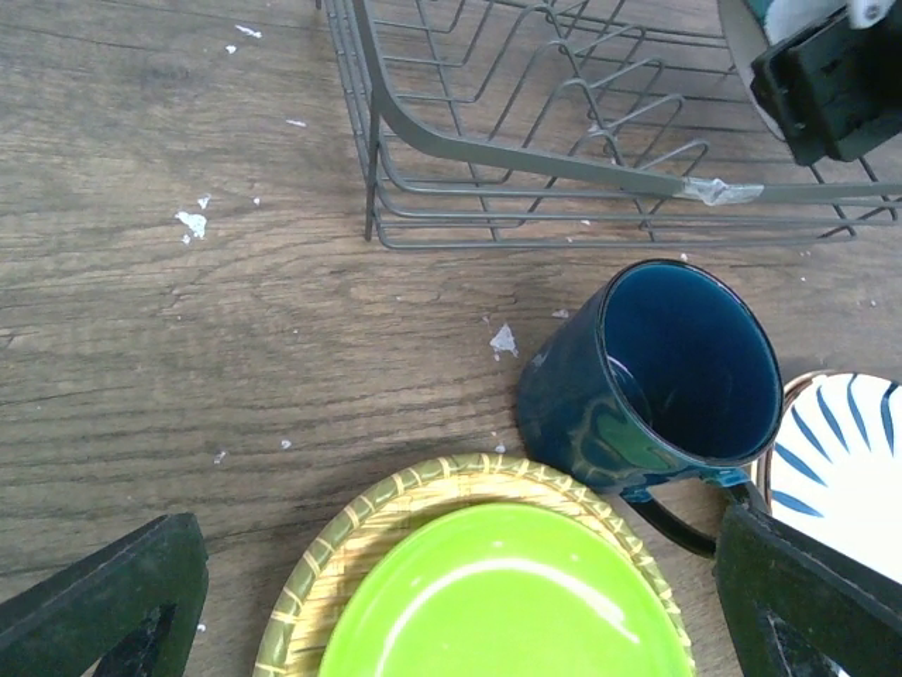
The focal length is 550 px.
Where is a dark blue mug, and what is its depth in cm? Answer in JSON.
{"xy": [656, 388], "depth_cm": 28.9}
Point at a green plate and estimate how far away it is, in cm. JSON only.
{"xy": [502, 588], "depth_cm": 22.1}
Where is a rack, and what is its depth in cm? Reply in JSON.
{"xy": [546, 123], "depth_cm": 37.8}
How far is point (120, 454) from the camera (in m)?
0.212
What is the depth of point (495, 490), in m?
0.237
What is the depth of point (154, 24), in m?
0.301
